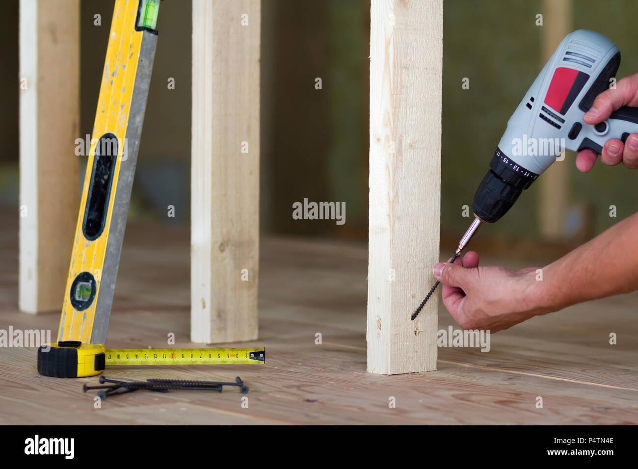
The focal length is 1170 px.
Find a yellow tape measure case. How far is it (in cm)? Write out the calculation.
Pixel: (70, 359)
Opposite edges: (38, 360), (105, 358)
Apparent size = sqrt((105 - 38)^2 + (360 - 358)^2) = 67 px
Physical size ≈ 7.2 cm
Depth = focal length * physical size / apparent size = 1170 * 7.2 / 67 = 125.7 cm
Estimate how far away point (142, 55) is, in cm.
132.2
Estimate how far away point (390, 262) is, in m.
1.26
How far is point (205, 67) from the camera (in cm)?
143.1
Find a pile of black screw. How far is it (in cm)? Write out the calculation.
Pixel: (161, 385)
Opposite edges: (83, 388), (244, 384)
Apparent size = sqrt((244 - 83)^2 + (388 - 384)^2) = 161 px
Physical size ≈ 16.4 cm
Depth = focal length * physical size / apparent size = 1170 * 16.4 / 161 = 119.2 cm
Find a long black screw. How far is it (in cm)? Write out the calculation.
Pixel: (431, 292)
Opposite edges: (412, 320), (457, 254)
Apparent size = sqrt((457 - 412)^2 + (320 - 254)^2) = 80 px
Physical size ≈ 8.7 cm
Depth = focal length * physical size / apparent size = 1170 * 8.7 / 80 = 127.2 cm
